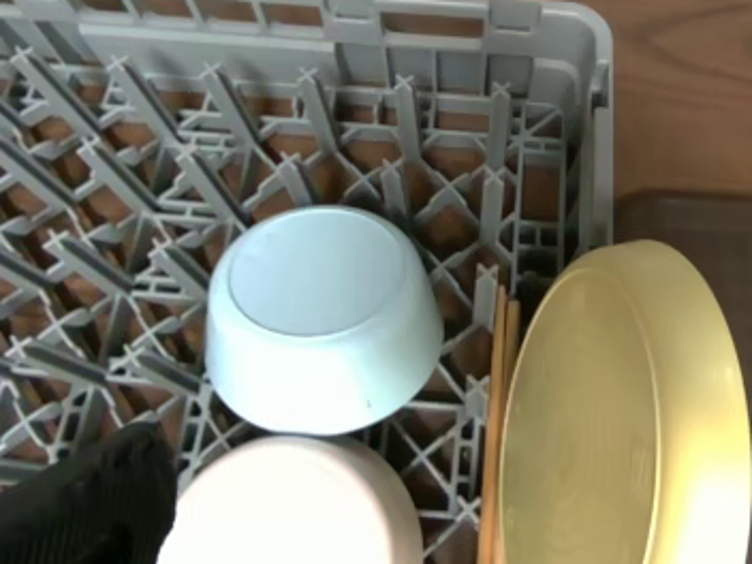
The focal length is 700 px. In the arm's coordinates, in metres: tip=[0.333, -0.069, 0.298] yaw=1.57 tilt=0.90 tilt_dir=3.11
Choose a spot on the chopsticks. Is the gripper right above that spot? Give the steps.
Chopsticks: pixel (492, 434)
Where the gripper would land: (451, 527)
Error right in the image ≈ 0.021 m
Error up in the image ≈ 0.046 m
Image right, in the arm's axes = (cos(yaw), sin(yaw)) = (cos(1.57), sin(1.57)) = (0.001, 1.000)
Image up, in the arm's axes = (-sin(yaw), cos(yaw)) = (-1.000, 0.001)
Move = error right × image right + error up × image up = 0.021 × (0.001, 1.000) + 0.046 × (-1.000, 0.001) = (-0.046, 0.021) m
Goal = tip + move = (0.333, -0.069) + (-0.046, 0.021) = (0.287, -0.048) m
Distance to move = √((-0.046)² + 0.021²) = 0.051 m
Lined up (within 0.02 m)? 0.051 ≥ 0.02, so no
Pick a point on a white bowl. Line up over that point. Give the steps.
White bowl: pixel (298, 520)
Where the gripper would land: (451, 527)
Error right in the image ≈ -0.064 m
Error up in the image ≈ 0.000 m
Image right, in the arm's axes = (cos(yaw), sin(yaw)) = (cos(1.57), sin(1.57)) = (0.001, 1.000)
Image up, in the arm's axes = (-sin(yaw), cos(yaw)) = (-1.000, 0.001)
Move = error right × image right + error up × image up = -0.064 × (0.001, 1.000) + 0.000 × (-1.000, 0.001) = (0.000, -0.064) m
Goal = tip + move = (0.333, -0.069) + (0.000, -0.064) = (0.333, -0.133) m
Distance to move = √(0.000² + (-0.064)²) = 0.064 m
Lined up before moving (within 0.02 m)? 0.064 ≥ 0.02, so no
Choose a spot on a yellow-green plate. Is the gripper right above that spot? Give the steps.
Yellow-green plate: pixel (622, 424)
Where the gripper would land: (451, 527)
Error right in the image ≈ 0.058 m
Error up in the image ≈ 0.030 m
Image right, in the arm's axes = (cos(yaw), sin(yaw)) = (cos(1.57), sin(1.57)) = (0.001, 1.000)
Image up, in the arm's axes = (-sin(yaw), cos(yaw)) = (-1.000, 0.001)
Move = error right × image right + error up × image up = 0.058 × (0.001, 1.000) + 0.030 × (-1.000, 0.001) = (-0.030, 0.058) m
Goal = tip + move = (0.333, -0.069) + (-0.030, 0.058) = (0.303, -0.011) m
Distance to move = √((-0.030)² + 0.058²) = 0.065 m
Lined up (within 0.02 m)? 0.065 ≥ 0.02, so no
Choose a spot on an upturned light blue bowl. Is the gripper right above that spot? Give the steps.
Upturned light blue bowl: pixel (321, 317)
Where the gripper would land: (451, 527)
Error right in the image ≈ -0.059 m
Error up in the image ≈ 0.081 m
Image right, in the arm's axes = (cos(yaw), sin(yaw)) = (cos(1.57), sin(1.57)) = (0.001, 1.000)
Image up, in the arm's axes = (-sin(yaw), cos(yaw)) = (-1.000, 0.001)
Move = error right × image right + error up × image up = -0.059 × (0.001, 1.000) + 0.081 × (-1.000, 0.001) = (-0.081, -0.059) m
Goal = tip + move = (0.333, -0.069) + (-0.081, -0.059) = (0.252, -0.128) m
Distance to move = √((-0.081)² + (-0.059)²) = 0.100 m
Lined up (within 0.02 m)? 0.100 ≥ 0.02, so no
